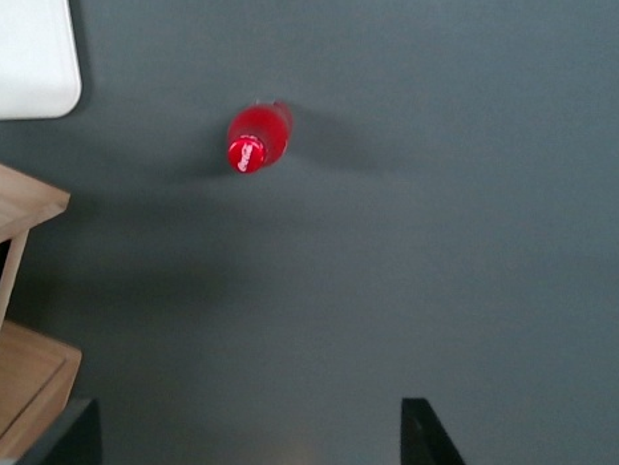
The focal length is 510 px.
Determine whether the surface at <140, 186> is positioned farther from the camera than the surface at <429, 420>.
yes
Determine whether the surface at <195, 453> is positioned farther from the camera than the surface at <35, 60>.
yes
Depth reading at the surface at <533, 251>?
60.4 centimeters
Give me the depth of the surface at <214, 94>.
54.1 centimeters
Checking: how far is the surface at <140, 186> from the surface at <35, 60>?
17.1 centimeters
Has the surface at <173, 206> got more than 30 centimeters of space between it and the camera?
yes
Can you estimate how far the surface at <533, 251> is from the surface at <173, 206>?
41.7 centimeters
